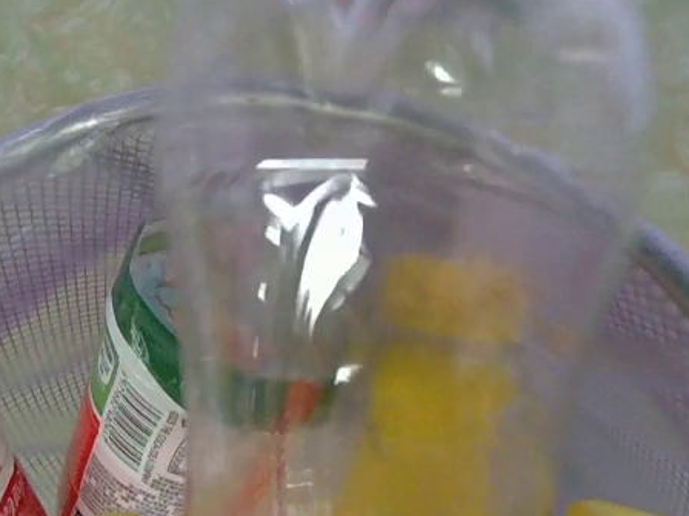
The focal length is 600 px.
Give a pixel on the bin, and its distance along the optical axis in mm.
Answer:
(2, 271), 175 mm

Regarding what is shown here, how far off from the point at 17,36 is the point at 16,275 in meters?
0.451

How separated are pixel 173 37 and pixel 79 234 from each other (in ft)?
1.233

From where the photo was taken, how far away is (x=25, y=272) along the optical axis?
179 millimetres

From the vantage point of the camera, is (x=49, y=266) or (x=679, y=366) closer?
(x=679, y=366)

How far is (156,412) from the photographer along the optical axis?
132 millimetres

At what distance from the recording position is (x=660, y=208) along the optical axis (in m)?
0.393

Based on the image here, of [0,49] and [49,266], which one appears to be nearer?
[49,266]

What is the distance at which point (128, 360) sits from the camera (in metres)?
0.133

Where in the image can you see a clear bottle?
(385, 317)

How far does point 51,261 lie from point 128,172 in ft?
0.144

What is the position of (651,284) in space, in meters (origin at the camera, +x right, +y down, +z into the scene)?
(0.063, 0.006, 0.122)

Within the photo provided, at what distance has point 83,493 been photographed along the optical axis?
15.2cm

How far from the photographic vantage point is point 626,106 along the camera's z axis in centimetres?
41.7

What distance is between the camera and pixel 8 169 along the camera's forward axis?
151 millimetres

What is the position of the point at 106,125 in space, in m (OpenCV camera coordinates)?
(-0.058, -0.032, 0.148)

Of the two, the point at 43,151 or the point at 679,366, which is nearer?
the point at 679,366

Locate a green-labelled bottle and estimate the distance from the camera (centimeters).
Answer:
[140, 377], 13.2 centimeters

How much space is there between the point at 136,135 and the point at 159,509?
0.093 metres

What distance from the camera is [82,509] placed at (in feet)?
0.509
